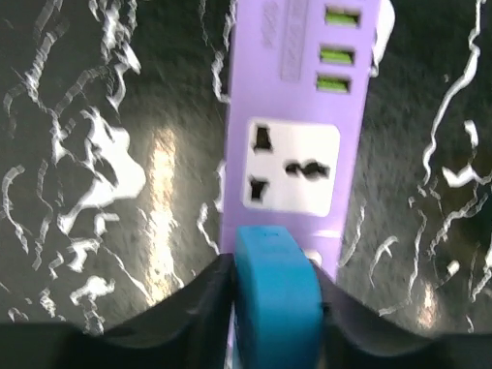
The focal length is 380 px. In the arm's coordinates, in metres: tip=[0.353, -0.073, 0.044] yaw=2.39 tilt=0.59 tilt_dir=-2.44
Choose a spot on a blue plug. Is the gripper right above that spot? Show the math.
Blue plug: pixel (275, 343)
Going straight down, the gripper lands at: (266, 269)
Error right in the image ~ -0.001 m
Error up in the image ~ 0.003 m
Image right, in the arm's axes = (cos(yaw), sin(yaw)) = (cos(2.39), sin(2.39)) = (-0.731, 0.683)
Image up, in the arm's axes = (-sin(yaw), cos(yaw)) = (-0.683, -0.731)
Move = error right * image right + error up * image up = -0.001 * (-0.731, 0.683) + 0.003 * (-0.683, -0.731) = (-0.001, -0.003) m
Target = tip + move = (0.353, -0.073) + (-0.001, -0.003) = (0.352, -0.076) m
Distance to move = sqrt((-0.001)**2 + (-0.003)**2) = 0.003 m
Lined up (within 0.02 m)? 0.003 < 0.02, so yes
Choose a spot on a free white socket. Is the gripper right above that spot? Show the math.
Free white socket: pixel (292, 169)
Going straight down, the gripper lands at: (266, 269)
Error right in the image ~ 0.008 m
Error up in the image ~ 0.041 m
Image right, in the arm's axes = (cos(yaw), sin(yaw)) = (cos(2.39), sin(2.39)) = (-0.731, 0.683)
Image up, in the arm's axes = (-sin(yaw), cos(yaw)) = (-0.683, -0.731)
Move = error right * image right + error up * image up = 0.008 * (-0.731, 0.683) + 0.041 * (-0.683, -0.731) = (-0.034, -0.025) m
Target = tip + move = (0.353, -0.073) + (-0.034, -0.025) = (0.319, -0.098) m
Distance to move = sqrt((-0.034)**2 + (-0.025)**2) = 0.042 m
Lined up (within 0.02 m)? 0.042 >= 0.02, so no
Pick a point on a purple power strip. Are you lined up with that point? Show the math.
Purple power strip: pixel (295, 130)
Going straight down, the gripper lands at: (266, 269)
Error right in the image ~ 0.010 m
Error up in the image ~ 0.054 m
Image right, in the arm's axes = (cos(yaw), sin(yaw)) = (cos(2.39), sin(2.39)) = (-0.731, 0.683)
Image up, in the arm's axes = (-sin(yaw), cos(yaw)) = (-0.683, -0.731)
Move = error right * image right + error up * image up = 0.010 * (-0.731, 0.683) + 0.054 * (-0.683, -0.731) = (-0.044, -0.033) m
Target = tip + move = (0.353, -0.073) + (-0.044, -0.033) = (0.309, -0.106) m
Distance to move = sqrt((-0.044)**2 + (-0.033)**2) = 0.055 m
Lined up (within 0.02 m)? 0.055 >= 0.02, so no
